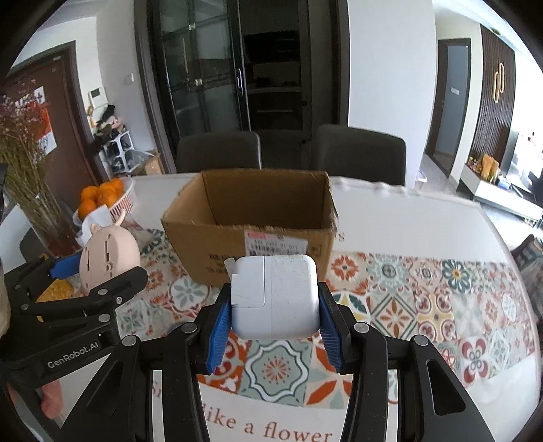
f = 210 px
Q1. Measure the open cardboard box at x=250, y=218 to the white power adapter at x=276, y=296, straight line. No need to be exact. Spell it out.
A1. thirty-three centimetres

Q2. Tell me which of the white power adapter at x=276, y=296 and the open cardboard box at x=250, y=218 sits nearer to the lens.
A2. the white power adapter

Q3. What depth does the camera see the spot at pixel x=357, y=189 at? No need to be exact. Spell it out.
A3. fifty-seven centimetres

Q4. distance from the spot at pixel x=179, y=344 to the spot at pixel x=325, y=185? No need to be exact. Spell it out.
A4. thirty-two centimetres

